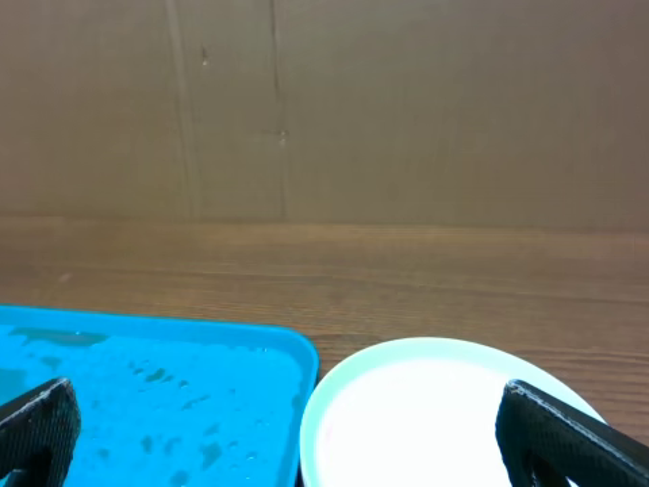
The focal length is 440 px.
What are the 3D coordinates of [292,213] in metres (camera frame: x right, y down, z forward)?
(-0.049, -0.045, 0.651)

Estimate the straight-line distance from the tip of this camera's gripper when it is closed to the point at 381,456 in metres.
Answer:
0.212

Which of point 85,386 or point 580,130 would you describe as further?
point 580,130

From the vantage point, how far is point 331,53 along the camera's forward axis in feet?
1.805

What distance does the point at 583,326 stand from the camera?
1.350ft

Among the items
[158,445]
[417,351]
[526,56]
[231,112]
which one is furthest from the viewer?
[231,112]

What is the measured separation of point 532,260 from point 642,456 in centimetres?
50.1

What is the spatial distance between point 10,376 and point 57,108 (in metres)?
0.444

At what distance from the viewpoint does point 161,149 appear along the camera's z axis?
63.7 centimetres

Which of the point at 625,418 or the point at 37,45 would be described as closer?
the point at 625,418

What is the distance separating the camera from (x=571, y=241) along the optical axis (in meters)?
0.568

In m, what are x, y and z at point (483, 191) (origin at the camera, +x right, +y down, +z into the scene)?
(0.207, -0.069, 0.598)

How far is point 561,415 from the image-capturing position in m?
0.078

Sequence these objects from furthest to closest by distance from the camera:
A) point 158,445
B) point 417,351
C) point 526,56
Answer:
1. point 526,56
2. point 417,351
3. point 158,445

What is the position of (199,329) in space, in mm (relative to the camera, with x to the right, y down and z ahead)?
(-117, 80, 402)

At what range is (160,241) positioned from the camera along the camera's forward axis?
60.9 cm

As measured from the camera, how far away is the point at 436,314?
1.427 ft

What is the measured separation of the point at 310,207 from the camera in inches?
25.33

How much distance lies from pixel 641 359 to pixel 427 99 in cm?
35.3

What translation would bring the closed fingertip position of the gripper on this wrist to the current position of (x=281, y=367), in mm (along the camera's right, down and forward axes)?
(-28, 70, 273)

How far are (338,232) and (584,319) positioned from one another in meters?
0.307

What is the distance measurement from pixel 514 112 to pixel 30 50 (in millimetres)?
672

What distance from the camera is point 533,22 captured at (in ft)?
1.665

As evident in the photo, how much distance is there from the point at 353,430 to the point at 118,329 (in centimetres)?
25.2

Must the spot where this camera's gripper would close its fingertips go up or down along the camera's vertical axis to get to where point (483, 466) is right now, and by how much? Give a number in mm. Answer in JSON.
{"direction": "down", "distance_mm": 99}

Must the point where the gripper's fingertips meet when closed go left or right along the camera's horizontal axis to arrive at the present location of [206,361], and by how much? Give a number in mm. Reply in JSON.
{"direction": "left", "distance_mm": 94}
